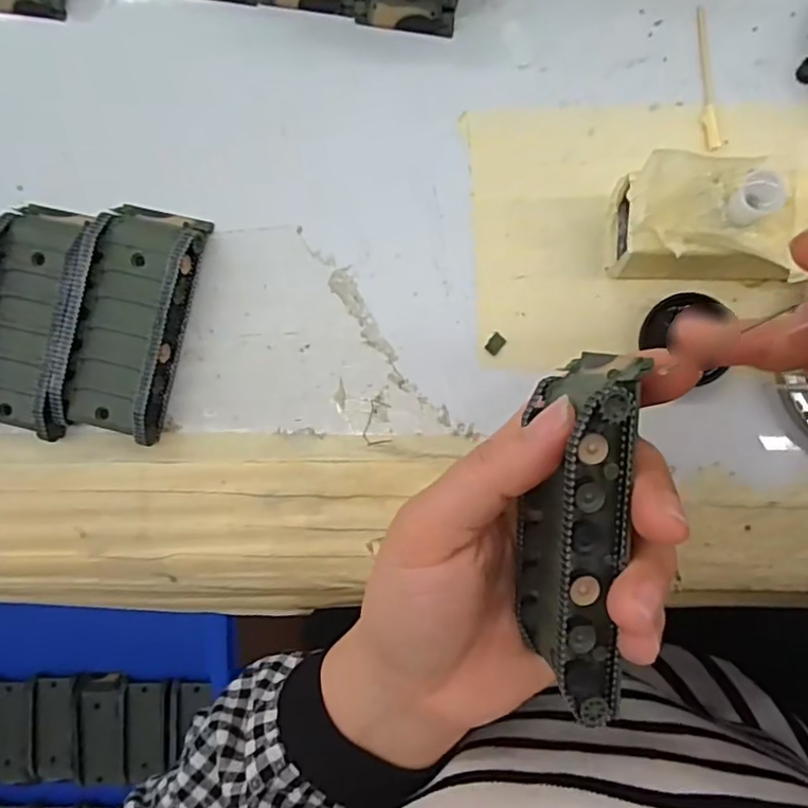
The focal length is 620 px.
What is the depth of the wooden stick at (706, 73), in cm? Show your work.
Edge pixels: (697, 9), (715, 153)
Actual span: about 5.8 cm
Span in pixels = sqrt((715 - 697)^2 + (153 - 9)^2) = 145 px
Depth = focal length * actual span / span in pixels = 620 * 5.8 / 145 = 24.8 cm
